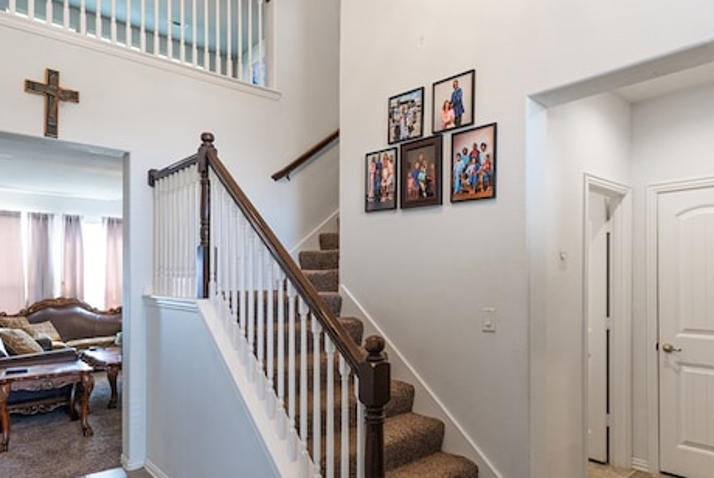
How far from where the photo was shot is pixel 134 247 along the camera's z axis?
3632 millimetres

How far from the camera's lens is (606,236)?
11.8 ft

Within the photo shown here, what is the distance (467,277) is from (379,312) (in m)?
0.76

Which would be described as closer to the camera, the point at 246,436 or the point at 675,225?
the point at 246,436

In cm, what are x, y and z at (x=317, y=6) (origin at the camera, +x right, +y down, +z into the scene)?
(-36, -218, 474)

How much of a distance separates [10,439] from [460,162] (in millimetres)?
4471

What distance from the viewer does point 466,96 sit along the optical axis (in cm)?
276

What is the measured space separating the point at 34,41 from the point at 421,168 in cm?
262

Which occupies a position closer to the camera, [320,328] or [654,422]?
[320,328]

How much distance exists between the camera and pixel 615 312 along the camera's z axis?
11.6 feet

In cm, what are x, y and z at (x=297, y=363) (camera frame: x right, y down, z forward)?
(-34, 74, 278)

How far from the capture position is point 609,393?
11.5ft

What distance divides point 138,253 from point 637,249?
12.3ft

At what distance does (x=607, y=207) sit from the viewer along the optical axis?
3.63 meters

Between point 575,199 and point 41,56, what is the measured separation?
3.57 m

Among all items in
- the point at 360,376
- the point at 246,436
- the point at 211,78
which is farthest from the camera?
the point at 211,78

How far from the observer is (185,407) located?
2966mm

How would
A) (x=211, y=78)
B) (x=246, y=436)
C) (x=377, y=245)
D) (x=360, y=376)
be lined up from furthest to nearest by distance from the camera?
1. (x=211, y=78)
2. (x=377, y=245)
3. (x=246, y=436)
4. (x=360, y=376)

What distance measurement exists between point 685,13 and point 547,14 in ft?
2.13

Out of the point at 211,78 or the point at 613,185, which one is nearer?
the point at 613,185

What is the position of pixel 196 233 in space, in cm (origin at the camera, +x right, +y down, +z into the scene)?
(-101, -3, 313)

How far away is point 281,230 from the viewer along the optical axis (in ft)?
14.2

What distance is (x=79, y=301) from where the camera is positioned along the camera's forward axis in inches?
303
